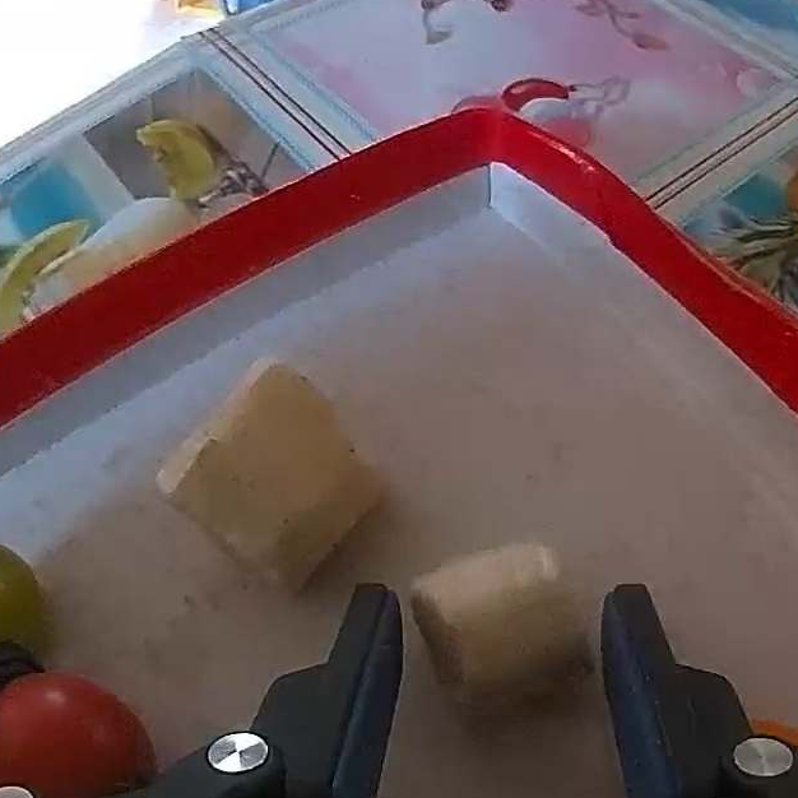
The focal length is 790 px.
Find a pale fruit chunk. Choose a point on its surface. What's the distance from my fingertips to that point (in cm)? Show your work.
Where the fingertips would meet: at (502, 619), depth ≈ 12.9 cm
Pale fruit chunk: at (272, 476), depth ≈ 12.2 cm
Ahead = object depth − fingertip depth = 12.2 − 12.9 = -0.7 cm
Right of the fingertips ≈ -3.7 cm
Down from the fingertips ≈ -2.5 cm
Distance = √(ahead² + right² + down²) = √((-0.7)² + (-3.7)² + (-2.5)²) = 4.5 cm
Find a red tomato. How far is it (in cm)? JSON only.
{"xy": [66, 741], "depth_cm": 9.6}
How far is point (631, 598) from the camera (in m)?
0.110
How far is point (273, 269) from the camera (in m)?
0.165
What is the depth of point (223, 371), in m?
0.162
